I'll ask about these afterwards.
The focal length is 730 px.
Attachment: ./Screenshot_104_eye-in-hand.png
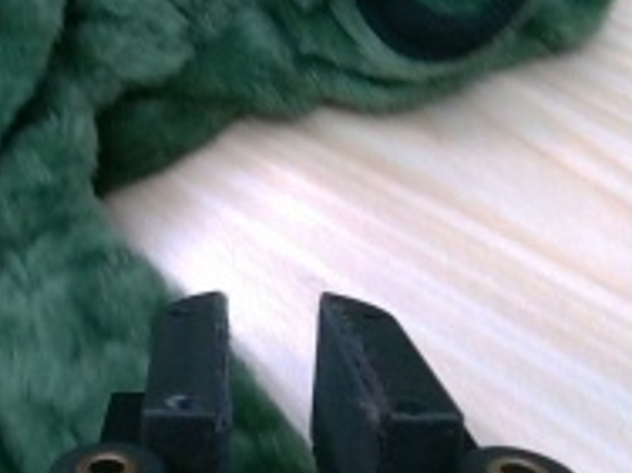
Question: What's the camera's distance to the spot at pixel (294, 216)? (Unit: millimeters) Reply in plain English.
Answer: Roughly 174 millimetres from the viewpoint.

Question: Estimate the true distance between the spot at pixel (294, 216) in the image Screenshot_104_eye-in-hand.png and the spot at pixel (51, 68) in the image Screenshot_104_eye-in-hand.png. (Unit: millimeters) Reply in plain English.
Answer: The distance is about 64 millimetres.

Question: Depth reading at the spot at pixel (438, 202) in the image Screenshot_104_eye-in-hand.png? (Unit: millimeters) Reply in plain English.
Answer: Close to 179 millimetres.

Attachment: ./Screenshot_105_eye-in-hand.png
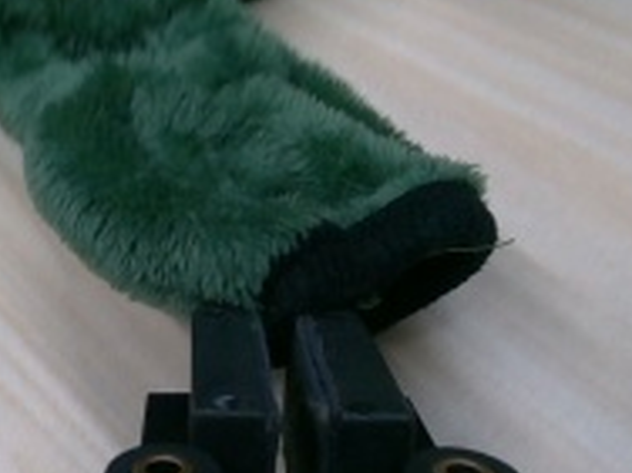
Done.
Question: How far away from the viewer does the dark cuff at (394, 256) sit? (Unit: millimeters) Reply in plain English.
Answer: I'd estimate 96 millimetres.

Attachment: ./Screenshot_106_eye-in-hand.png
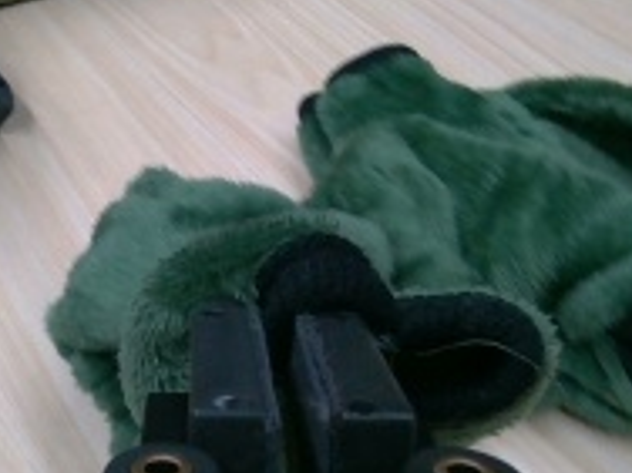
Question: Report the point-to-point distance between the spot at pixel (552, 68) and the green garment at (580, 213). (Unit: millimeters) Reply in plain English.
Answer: Around 163 millimetres, point to point.

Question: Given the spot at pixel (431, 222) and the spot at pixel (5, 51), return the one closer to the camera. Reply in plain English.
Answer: the spot at pixel (431, 222)

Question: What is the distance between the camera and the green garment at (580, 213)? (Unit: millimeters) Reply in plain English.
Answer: About 208 millimetres from the camera.

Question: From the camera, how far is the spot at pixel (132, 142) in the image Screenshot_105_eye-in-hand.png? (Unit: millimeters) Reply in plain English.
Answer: Close to 114 millimetres.

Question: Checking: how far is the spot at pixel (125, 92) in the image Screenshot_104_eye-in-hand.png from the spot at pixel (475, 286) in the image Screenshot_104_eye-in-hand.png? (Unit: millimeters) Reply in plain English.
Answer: Close to 89 millimetres.

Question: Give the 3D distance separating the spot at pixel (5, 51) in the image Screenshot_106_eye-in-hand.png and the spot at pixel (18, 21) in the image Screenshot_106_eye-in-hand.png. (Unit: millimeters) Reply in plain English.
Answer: Somewhere around 27 millimetres.

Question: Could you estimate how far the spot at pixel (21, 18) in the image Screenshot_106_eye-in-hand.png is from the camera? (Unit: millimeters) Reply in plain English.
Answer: Maybe 354 millimetres.

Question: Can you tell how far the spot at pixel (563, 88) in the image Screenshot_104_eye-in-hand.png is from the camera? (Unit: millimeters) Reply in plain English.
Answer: Roughly 202 millimetres from the viewpoint.

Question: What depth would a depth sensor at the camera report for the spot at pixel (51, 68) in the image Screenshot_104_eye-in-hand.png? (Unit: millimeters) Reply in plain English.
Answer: The camera is 145 millimetres from the spot at pixel (51, 68) in the image Screenshot_104_eye-in-hand.png.

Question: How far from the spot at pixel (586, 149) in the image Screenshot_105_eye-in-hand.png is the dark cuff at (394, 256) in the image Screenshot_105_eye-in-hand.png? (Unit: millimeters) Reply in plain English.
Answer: That's roughly 82 millimetres.

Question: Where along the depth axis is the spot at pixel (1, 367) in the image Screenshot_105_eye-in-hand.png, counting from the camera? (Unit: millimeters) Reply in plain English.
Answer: Close to 131 millimetres.

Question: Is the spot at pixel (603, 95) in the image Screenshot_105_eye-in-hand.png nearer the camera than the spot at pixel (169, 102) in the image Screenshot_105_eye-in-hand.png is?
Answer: no

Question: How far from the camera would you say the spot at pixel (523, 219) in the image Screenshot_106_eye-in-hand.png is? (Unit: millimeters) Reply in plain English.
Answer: Close to 210 millimetres.

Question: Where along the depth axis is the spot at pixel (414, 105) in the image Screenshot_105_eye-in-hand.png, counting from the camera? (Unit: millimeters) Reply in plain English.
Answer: 169 millimetres or so.

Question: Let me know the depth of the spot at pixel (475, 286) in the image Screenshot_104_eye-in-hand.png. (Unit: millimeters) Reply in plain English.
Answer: The camera is 167 millimetres from the spot at pixel (475, 286) in the image Screenshot_104_eye-in-hand.png.

